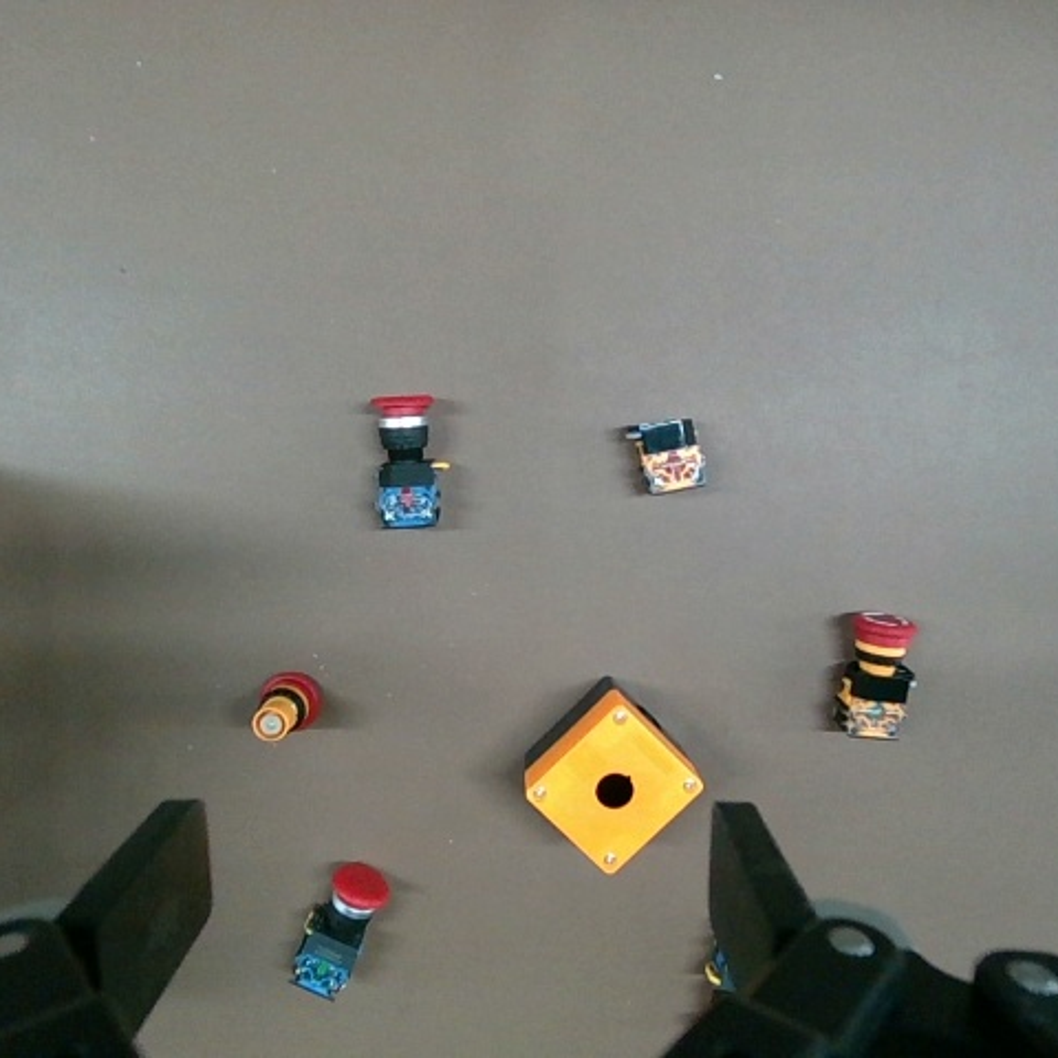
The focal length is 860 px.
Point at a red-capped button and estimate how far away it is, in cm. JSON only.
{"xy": [360, 887], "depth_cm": 53.7}
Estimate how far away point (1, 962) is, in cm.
10.1
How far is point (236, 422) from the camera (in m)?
0.517
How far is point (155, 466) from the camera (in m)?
0.520
